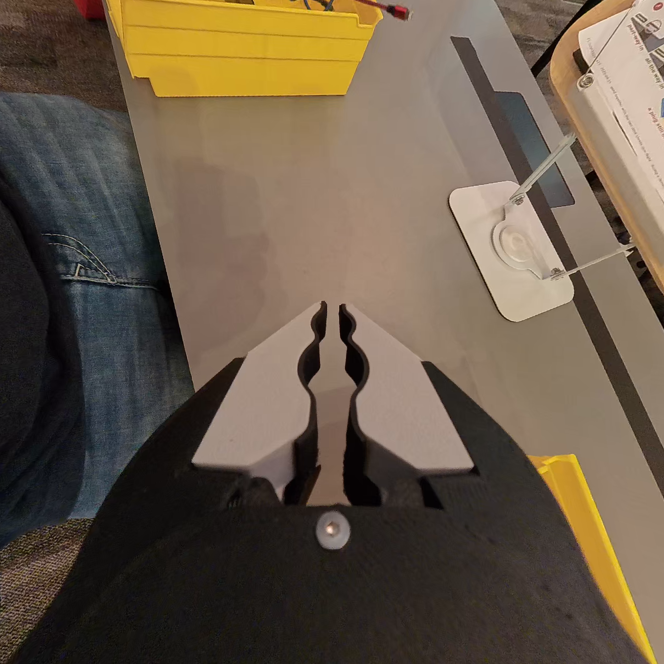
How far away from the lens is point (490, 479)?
0.061 meters

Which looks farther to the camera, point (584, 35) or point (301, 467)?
point (584, 35)

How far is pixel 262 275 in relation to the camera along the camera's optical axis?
337 mm

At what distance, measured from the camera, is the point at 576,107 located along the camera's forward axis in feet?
1.000

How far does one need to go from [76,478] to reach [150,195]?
0.302 metres

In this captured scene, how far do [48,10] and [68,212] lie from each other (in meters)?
1.590

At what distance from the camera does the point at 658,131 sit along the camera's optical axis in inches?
10.81

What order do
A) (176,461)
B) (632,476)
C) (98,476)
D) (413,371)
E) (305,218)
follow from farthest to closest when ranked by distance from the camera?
(632,476)
(305,218)
(98,476)
(413,371)
(176,461)

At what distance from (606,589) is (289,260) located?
44.8 centimetres

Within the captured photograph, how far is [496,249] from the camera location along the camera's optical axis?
0.440 m

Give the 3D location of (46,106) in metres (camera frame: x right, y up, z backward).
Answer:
(-0.312, 0.246, -0.312)

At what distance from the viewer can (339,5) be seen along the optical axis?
0.405 m

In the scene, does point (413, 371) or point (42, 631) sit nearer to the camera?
point (42, 631)

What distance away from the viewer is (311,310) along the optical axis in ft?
0.406

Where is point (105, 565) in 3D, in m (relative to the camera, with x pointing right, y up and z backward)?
(-0.038, -0.040, -0.048)

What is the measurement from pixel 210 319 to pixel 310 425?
0.270 m

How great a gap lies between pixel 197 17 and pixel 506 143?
51.1 cm

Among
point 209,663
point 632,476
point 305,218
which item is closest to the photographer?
point 209,663

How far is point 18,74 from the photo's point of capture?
39.77 inches

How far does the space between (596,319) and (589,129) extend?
30.4cm

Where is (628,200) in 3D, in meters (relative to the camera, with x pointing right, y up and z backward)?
(0.294, 0.131, -0.287)

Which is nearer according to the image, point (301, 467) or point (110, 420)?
point (301, 467)

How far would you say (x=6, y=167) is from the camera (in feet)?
0.900
